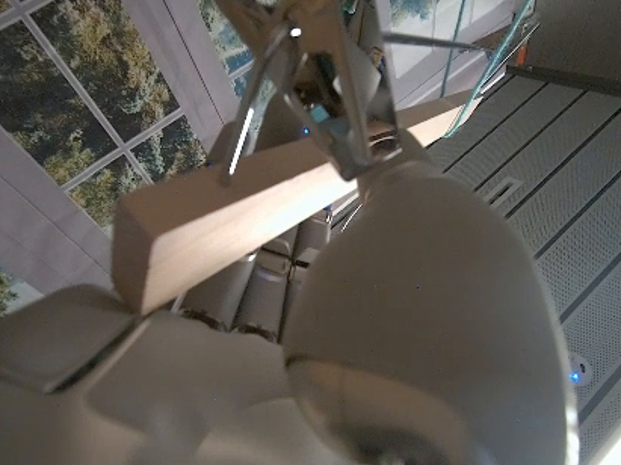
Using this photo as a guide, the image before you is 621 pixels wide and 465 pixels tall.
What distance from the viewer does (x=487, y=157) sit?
176.4cm

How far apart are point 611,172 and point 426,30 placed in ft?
4.074

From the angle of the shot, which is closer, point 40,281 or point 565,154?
point 40,281

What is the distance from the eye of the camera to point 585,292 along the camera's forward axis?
4.091 ft

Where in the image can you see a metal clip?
(305,76)

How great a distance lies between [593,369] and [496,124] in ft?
4.100

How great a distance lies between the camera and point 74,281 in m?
0.614

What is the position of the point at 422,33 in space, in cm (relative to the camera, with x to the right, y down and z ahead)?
(25.9, -42.7, 82.6)

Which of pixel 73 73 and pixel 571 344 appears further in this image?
pixel 571 344

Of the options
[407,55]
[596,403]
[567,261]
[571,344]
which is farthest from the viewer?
[567,261]

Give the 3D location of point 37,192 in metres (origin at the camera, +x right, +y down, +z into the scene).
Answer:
(-0.437, -0.058, 0.521)

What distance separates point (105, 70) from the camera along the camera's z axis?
0.508 metres

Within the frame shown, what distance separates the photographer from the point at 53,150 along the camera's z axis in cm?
51.1

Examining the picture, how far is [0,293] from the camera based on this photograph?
554mm

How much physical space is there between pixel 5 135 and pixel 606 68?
233.4 cm

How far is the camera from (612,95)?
176.3cm

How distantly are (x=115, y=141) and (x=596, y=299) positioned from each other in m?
1.529

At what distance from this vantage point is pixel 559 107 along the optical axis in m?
1.830
